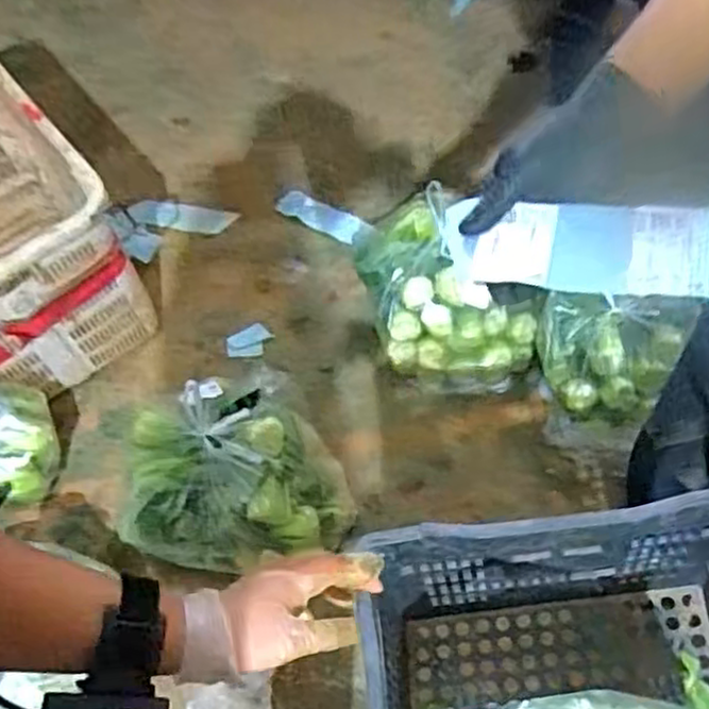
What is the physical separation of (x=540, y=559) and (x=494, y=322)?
72.7 cm

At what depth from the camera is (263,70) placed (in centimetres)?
210.0

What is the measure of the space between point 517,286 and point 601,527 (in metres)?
0.289

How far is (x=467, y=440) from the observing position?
4.774 feet

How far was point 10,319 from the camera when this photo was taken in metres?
1.409

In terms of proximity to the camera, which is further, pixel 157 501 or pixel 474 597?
pixel 157 501

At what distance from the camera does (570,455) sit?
54.13 inches

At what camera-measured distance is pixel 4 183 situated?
1922mm

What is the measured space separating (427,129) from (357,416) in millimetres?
771

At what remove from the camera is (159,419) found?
1255 millimetres

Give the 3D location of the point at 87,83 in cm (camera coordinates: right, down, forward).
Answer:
(-62.0, -60.7, 218.0)

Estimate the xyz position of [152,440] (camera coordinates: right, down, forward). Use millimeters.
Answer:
(-305, 154, 1240)

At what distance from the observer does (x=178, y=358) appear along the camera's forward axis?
5.480 feet

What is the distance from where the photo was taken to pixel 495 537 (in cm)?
69.4

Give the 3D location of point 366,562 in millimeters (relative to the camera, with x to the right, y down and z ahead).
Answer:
(10, 152, 523)

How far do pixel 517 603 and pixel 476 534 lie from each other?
192 mm

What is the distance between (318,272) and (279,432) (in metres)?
0.591

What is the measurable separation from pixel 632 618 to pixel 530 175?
20.78 inches

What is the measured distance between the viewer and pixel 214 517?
3.913ft
